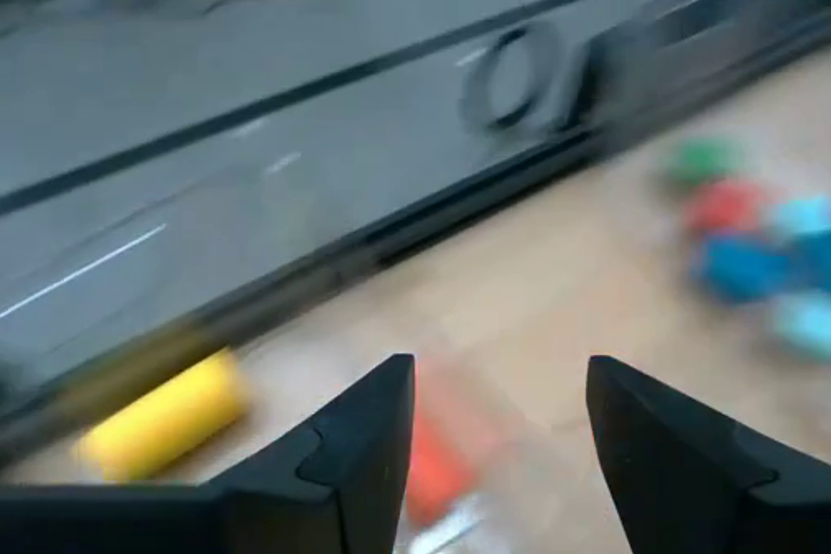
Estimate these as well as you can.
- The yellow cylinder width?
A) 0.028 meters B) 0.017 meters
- A) 0.028 meters
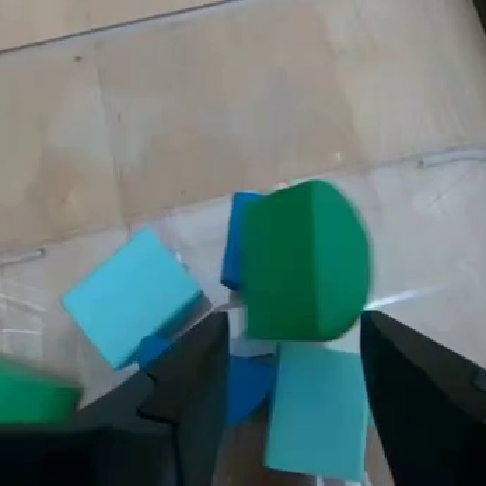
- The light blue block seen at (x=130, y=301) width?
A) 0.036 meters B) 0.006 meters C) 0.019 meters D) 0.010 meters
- A) 0.036 meters
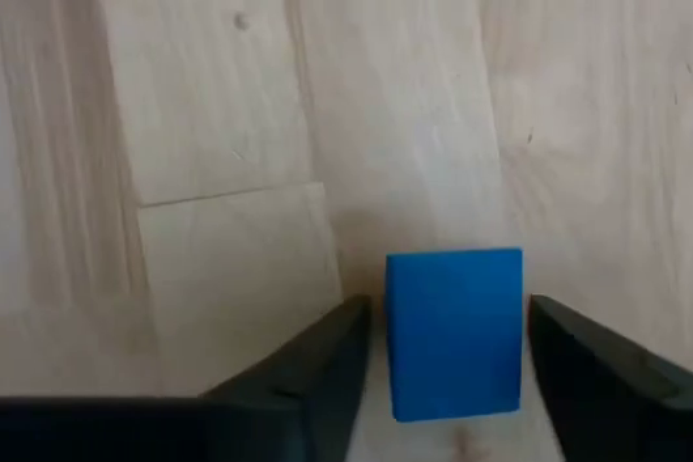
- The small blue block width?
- 0.029 meters
